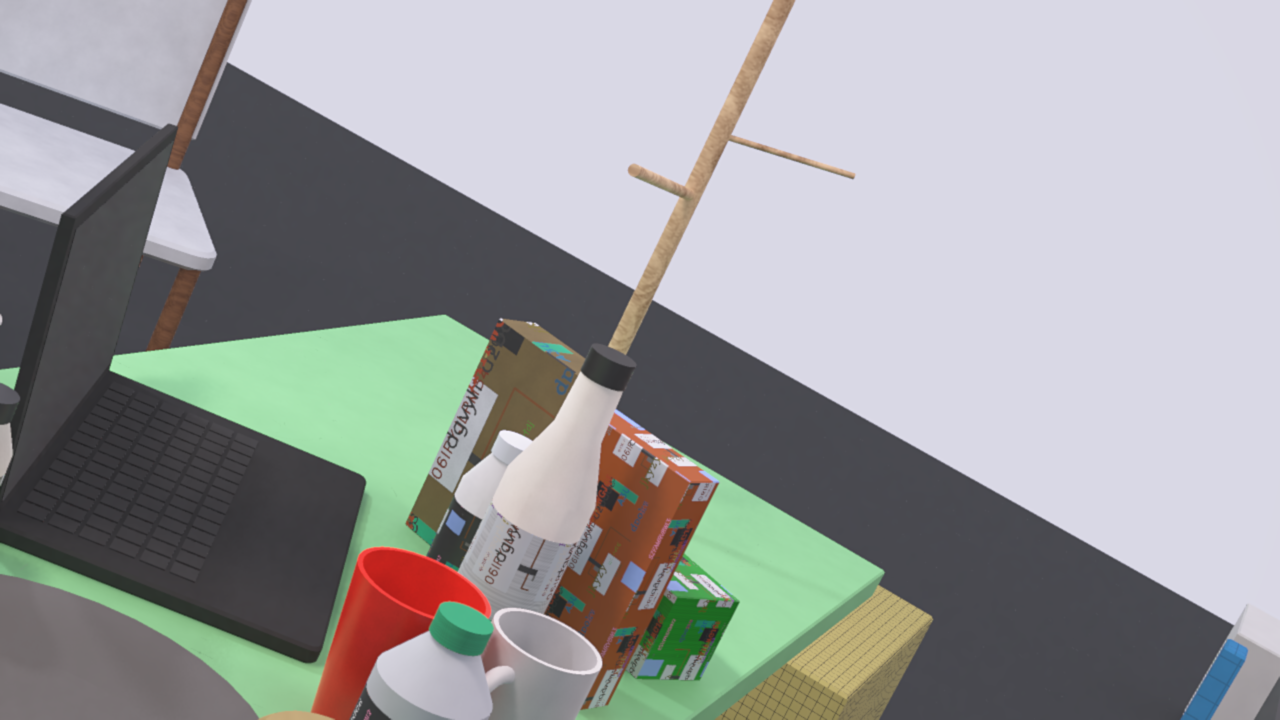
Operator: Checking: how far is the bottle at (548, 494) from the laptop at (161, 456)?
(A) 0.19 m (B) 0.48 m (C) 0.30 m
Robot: (C)
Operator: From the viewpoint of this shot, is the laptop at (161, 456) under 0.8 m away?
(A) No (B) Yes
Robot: (A)
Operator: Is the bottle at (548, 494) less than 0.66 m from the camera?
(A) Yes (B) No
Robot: (B)
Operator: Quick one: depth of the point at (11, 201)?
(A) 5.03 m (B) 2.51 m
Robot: (B)
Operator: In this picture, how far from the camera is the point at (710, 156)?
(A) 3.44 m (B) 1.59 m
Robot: (B)
